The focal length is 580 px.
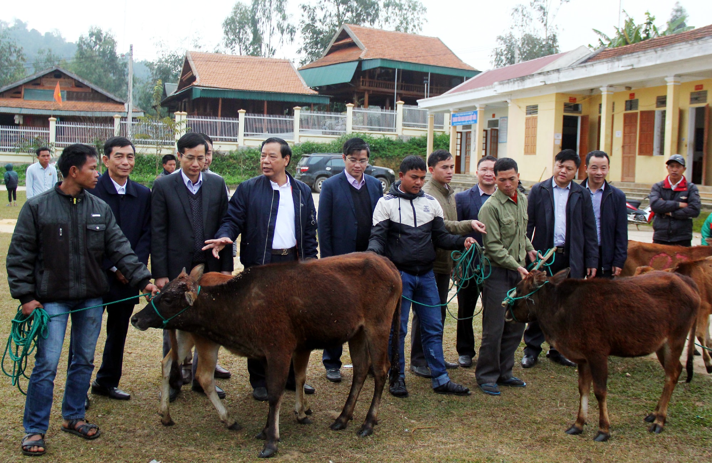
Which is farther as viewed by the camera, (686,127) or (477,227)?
(686,127)

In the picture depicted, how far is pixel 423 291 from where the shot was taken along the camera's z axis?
17.9 ft

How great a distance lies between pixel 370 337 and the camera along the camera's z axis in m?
4.66

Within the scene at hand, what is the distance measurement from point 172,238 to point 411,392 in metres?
2.57

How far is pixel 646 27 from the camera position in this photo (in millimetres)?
28000

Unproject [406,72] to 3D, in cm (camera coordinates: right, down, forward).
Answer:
(348, -1099, 4025)

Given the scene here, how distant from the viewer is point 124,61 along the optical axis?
64125 mm

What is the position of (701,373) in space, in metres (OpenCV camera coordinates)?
(3.57, 1.46, 6.02)

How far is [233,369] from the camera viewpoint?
19.6 feet

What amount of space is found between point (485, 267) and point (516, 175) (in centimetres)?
89

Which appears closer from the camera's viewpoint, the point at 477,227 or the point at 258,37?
the point at 477,227

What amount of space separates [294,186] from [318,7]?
49513mm

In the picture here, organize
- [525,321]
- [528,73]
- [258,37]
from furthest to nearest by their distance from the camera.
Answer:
[258,37], [528,73], [525,321]

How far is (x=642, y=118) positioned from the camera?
1936cm

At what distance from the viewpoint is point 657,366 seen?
20.4ft

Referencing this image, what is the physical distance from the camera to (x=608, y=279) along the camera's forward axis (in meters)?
4.77

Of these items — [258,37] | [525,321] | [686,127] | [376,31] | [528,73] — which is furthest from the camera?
[258,37]

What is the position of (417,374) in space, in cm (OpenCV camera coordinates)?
(62, 145, 589)

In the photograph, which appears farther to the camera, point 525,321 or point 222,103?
point 222,103

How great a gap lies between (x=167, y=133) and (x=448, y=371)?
2698cm

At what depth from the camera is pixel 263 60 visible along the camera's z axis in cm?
3856

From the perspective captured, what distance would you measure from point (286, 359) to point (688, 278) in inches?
135

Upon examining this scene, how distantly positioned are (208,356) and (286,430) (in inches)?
33.5
